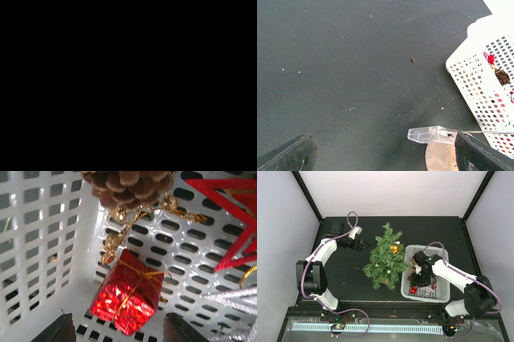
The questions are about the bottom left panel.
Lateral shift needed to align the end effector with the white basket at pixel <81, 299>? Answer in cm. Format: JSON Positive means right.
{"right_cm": -2.9}
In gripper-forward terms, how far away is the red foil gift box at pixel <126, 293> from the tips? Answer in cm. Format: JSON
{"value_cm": 1.8}
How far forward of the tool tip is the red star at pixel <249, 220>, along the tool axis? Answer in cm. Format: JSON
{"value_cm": 1.8}
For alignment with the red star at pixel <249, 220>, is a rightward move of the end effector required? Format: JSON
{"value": true}
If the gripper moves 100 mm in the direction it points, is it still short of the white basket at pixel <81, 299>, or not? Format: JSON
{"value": false}
